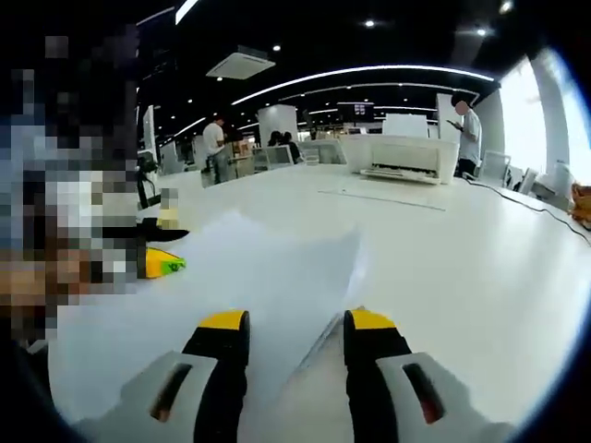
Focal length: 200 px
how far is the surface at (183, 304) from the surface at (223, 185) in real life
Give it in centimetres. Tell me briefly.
approx 58.5 cm
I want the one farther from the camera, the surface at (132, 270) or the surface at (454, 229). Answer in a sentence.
It's the surface at (454, 229).
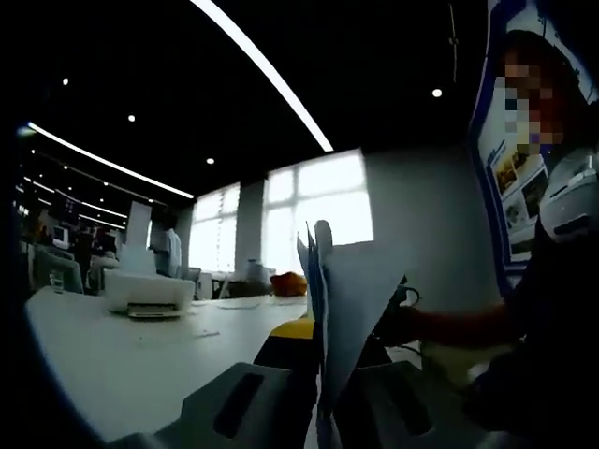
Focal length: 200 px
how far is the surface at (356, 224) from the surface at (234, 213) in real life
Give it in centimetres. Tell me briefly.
approx 234.2 cm
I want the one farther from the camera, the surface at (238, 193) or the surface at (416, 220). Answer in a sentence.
It's the surface at (238, 193).
